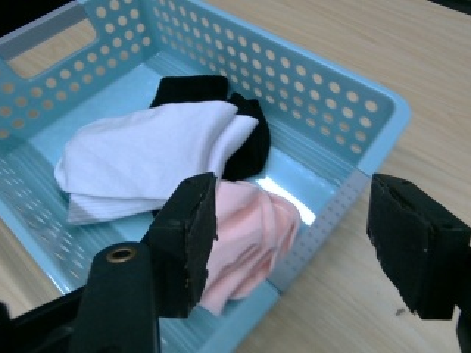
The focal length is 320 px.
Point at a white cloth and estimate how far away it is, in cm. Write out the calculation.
Location: (136, 152)
Edges: (57, 181), (249, 134)
Size in pixels = √((249 - 57)² + (181 - 134)²) = 198 px
True size ≈ 16.0 cm
Distance from the camera = focal length × true size / size in pixels = 320 × 16.0 / 198 = 25.9 cm
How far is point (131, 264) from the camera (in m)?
0.064
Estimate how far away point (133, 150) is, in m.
0.255
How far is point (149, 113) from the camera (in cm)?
26.4
